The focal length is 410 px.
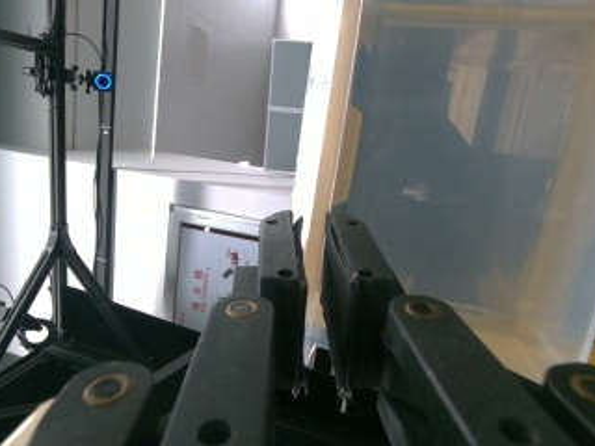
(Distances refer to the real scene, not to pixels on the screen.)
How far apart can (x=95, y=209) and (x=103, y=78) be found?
20.39 inches

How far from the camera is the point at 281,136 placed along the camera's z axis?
6.548ft

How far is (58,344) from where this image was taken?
1.373m

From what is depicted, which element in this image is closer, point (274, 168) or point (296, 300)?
point (296, 300)

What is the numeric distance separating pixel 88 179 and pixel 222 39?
1.547 metres

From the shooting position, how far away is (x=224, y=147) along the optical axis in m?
2.727

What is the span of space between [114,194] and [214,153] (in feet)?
3.562

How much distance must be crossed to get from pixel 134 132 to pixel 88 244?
62.5 centimetres

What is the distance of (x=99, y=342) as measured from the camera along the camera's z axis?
4.590 ft

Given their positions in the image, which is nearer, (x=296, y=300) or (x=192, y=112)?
(x=296, y=300)

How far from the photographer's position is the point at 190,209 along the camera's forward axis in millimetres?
1505

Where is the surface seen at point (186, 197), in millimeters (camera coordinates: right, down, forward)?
(-421, -95, 1504)

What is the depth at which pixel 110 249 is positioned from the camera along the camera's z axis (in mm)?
1641

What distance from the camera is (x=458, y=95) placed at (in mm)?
177

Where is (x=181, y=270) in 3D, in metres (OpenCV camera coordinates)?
(-0.458, 0.186, 1.555)

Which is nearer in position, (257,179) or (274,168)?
(257,179)

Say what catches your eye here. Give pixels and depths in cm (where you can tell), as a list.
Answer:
- tripod (54, 279): 137.5 cm
- clear drawer (476, 186)

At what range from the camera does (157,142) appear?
211.0 centimetres
